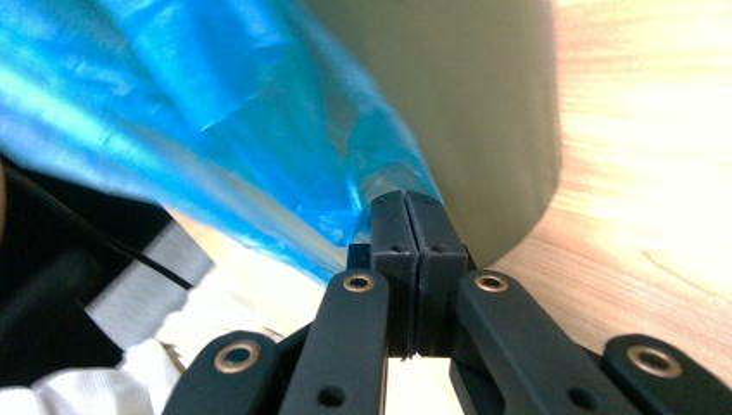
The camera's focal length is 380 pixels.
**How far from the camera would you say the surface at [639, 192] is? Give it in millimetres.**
about 173 mm

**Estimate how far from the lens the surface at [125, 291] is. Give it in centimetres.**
about 143.4 cm

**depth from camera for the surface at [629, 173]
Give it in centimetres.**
about 18.1 cm

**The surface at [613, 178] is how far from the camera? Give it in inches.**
about 7.2 in

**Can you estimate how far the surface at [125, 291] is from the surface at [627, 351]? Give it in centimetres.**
about 170.8 cm

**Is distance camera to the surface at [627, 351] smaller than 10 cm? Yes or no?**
yes

